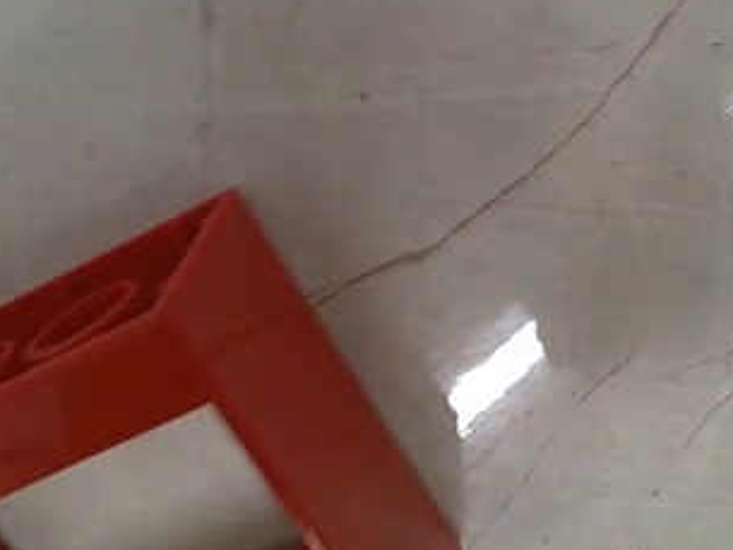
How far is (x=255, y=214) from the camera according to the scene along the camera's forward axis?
0.109 meters

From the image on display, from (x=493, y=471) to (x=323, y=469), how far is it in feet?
0.112

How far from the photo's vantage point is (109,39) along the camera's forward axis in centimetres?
10.2

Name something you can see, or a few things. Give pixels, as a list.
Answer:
- red window-frame brick [78, 378]

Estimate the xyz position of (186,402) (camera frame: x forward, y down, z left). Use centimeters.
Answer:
(8.2, 1.1, 1.5)

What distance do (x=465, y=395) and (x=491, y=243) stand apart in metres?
0.020

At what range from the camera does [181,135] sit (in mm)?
106

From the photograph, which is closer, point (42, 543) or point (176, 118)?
point (176, 118)

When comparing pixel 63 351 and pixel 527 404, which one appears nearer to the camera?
pixel 63 351

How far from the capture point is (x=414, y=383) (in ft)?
0.383

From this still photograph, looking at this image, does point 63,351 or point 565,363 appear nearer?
point 63,351

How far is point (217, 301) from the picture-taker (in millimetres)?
89

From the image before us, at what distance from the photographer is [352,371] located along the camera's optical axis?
11.6cm

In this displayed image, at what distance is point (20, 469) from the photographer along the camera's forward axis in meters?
0.086

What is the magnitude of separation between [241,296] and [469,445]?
4.0 centimetres

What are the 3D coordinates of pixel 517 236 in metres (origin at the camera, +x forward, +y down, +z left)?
(0.108, -0.004, -0.017)

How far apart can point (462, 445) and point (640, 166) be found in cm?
4.2

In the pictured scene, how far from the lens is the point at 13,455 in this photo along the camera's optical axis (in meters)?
0.085
